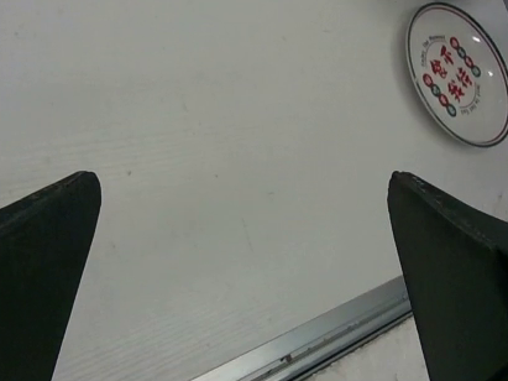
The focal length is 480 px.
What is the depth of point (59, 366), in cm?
31.6
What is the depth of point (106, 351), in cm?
33.2
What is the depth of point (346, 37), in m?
0.54
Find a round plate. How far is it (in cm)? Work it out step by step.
Position in the image: (457, 66)
Edge pixels: (425, 5), (494, 143)
Span in the image = sqrt((494 - 425)^2 + (143 - 5)^2) = 154 px
Physical span: about 19.6 cm
Depth = focal length * physical span / span in the image = 480 * 19.6 / 154 = 61.1 cm
